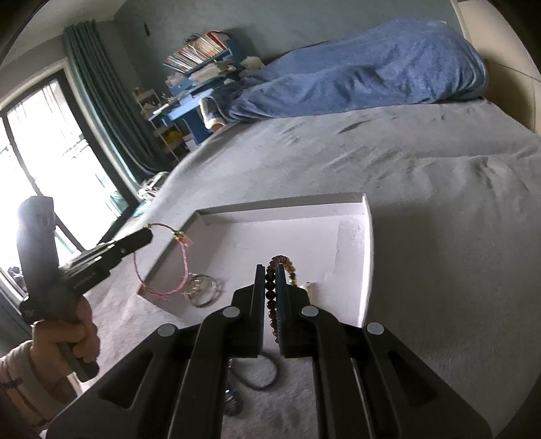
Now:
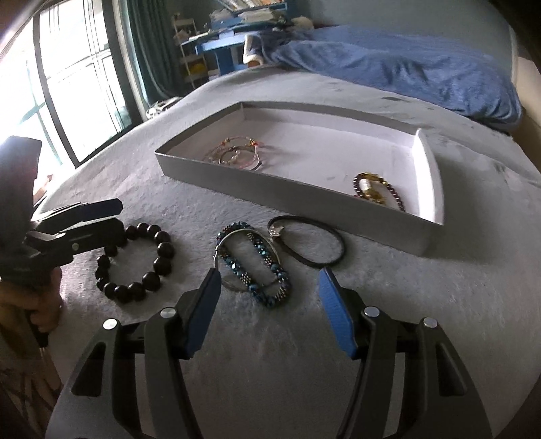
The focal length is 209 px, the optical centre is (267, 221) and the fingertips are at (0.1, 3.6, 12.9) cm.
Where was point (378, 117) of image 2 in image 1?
[321, 196]
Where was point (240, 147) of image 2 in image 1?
[200, 274]
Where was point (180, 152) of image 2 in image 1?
[157, 282]
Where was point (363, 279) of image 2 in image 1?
[292, 396]
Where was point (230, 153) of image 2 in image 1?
[193, 281]
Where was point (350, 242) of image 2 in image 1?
[284, 367]
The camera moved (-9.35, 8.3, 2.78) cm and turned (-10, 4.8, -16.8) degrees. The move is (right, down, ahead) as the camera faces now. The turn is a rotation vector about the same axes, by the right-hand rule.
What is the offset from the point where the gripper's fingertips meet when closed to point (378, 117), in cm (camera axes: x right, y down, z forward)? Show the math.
In image 1: (321, 196)
Lens distortion: too large to triangulate
Depth by eye ≈ 22.9 cm
Right of the camera ≈ 15.1 cm
Down from the camera ≈ -14.3 cm
From the fingertips = (right, down, depth) - fingertips = (15.1, -14.3, 22.9) - (0.1, 3.6, 12.9) = (15.0, -17.9, 10.0) cm
If I closed now, would that point be between the fingertips? no
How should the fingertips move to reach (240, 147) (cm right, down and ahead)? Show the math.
In image 1: (200, 274)
Lens distortion: too large to triangulate
Depth by eye ≈ 24.1 cm
Right of the camera ≈ -3.3 cm
Down from the camera ≈ -9.0 cm
From the fingertips = (right, down, depth) - fingertips = (-3.3, -9.0, 24.1) - (0.1, 3.6, 12.9) = (-3.4, -12.6, 11.2) cm
If I closed now, would that point be between the fingertips? no
